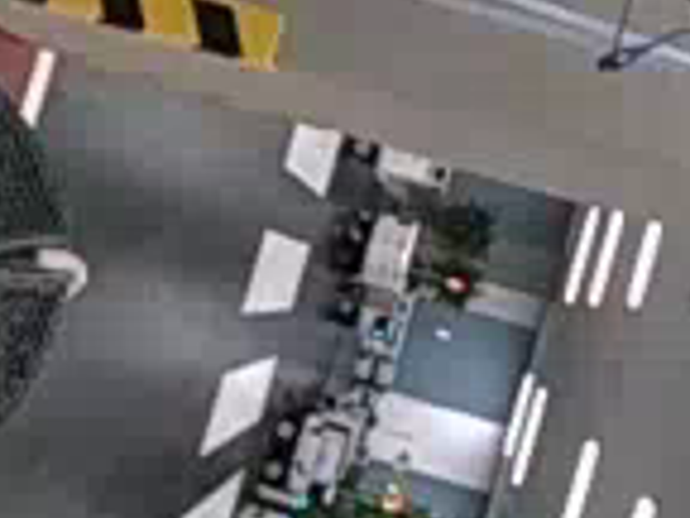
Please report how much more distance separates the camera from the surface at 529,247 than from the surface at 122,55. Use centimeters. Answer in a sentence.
The range offset of the surface at 529,247 beyond the surface at 122,55 is 1271 centimetres.
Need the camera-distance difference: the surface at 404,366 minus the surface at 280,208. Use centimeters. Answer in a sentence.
The depth of the surface at 404,366 exceeds that of the surface at 280,208 by 852 centimetres.
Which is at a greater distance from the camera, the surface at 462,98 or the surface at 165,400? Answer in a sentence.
Ranking the surface at 462,98 and the surface at 165,400 by depth, the farther comes out as the surface at 165,400.
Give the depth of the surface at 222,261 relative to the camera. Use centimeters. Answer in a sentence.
The range from the camera to the surface at 222,261 is 570 centimetres.
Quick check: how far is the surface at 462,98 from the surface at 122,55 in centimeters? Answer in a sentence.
A straight line from the surface at 462,98 to the surface at 122,55 would be 89 centimetres long.
